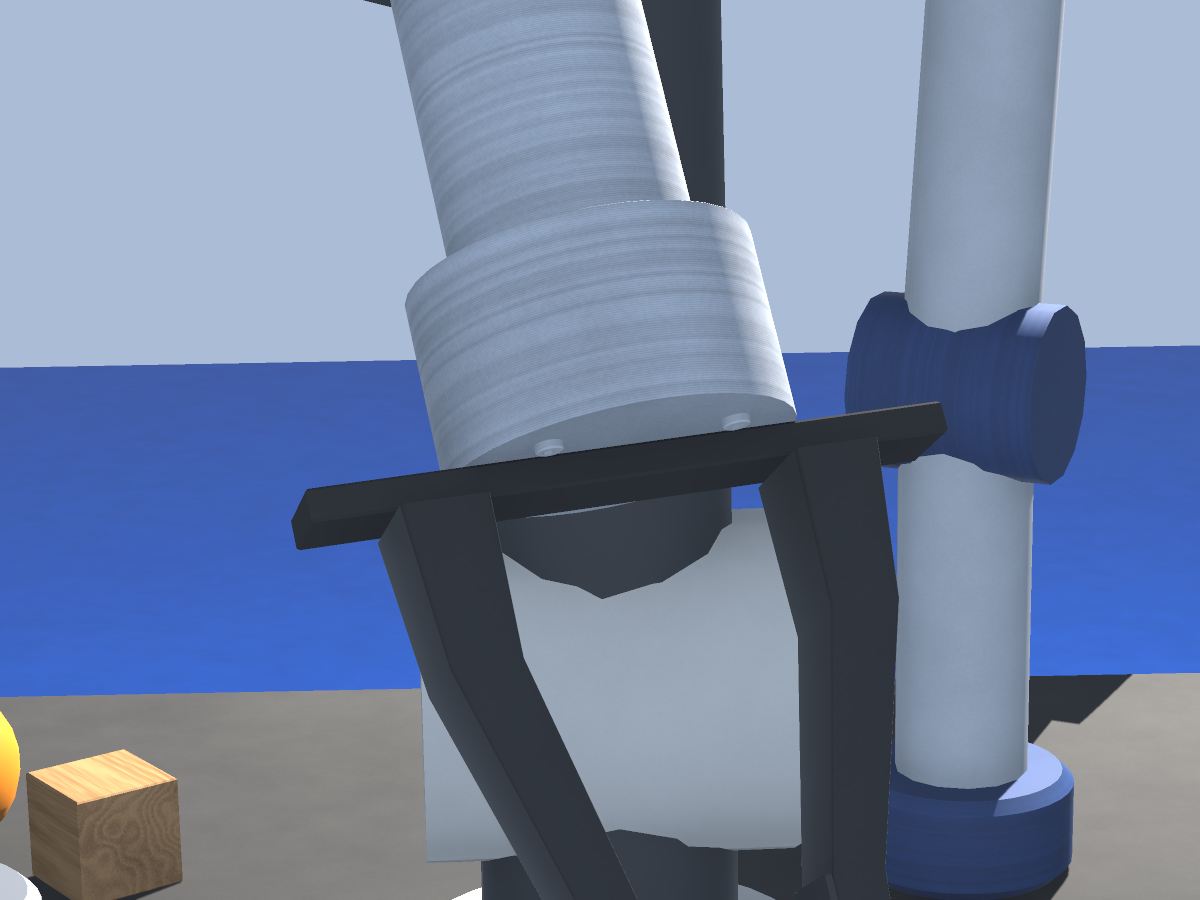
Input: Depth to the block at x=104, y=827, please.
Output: Looks like 96.3 cm.
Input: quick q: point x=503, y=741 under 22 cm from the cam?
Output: no
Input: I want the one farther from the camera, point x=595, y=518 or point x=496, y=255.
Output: Point x=595, y=518 lies farther out.
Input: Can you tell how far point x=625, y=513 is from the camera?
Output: About 78.3 cm from the camera.
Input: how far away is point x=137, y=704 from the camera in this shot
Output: Roughly 116.7 cm from the viewpoint.
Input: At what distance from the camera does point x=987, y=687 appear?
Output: About 95.6 cm from the camera.
